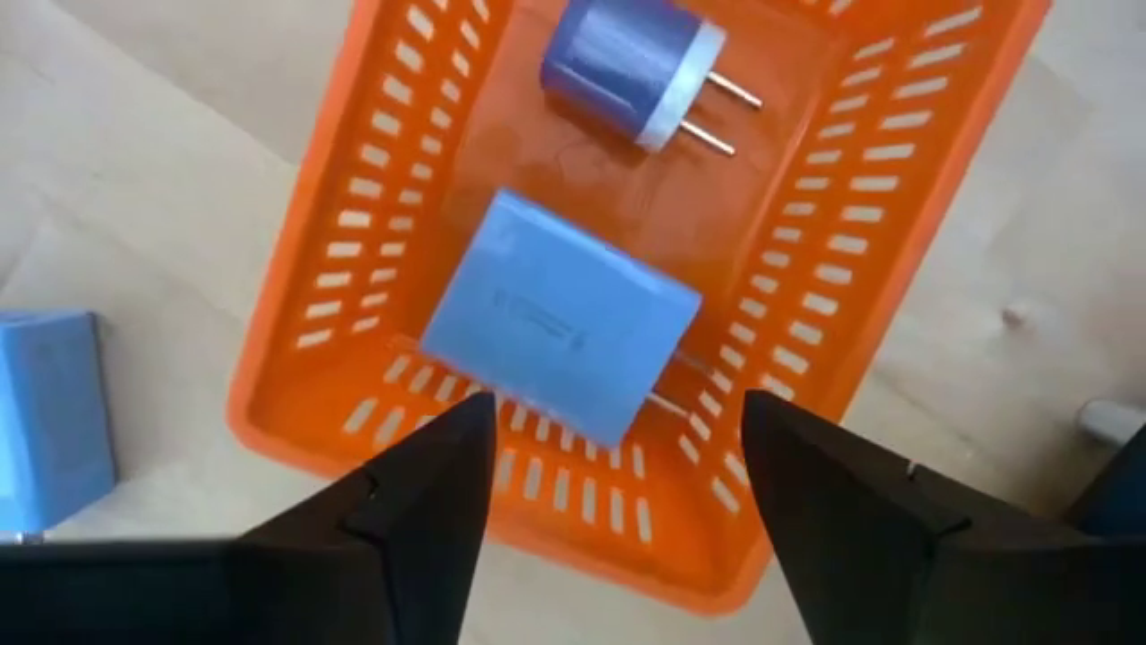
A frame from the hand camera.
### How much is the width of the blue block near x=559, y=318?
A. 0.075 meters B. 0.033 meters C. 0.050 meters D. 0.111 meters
C. 0.050 meters

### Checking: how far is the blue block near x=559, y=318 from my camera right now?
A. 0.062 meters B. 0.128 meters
B. 0.128 meters

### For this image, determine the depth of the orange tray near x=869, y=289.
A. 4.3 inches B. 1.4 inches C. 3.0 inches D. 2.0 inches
A. 4.3 inches

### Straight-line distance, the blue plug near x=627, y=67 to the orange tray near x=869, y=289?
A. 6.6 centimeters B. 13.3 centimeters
A. 6.6 centimeters

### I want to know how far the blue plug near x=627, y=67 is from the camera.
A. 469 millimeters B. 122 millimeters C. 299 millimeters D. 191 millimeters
B. 122 millimeters

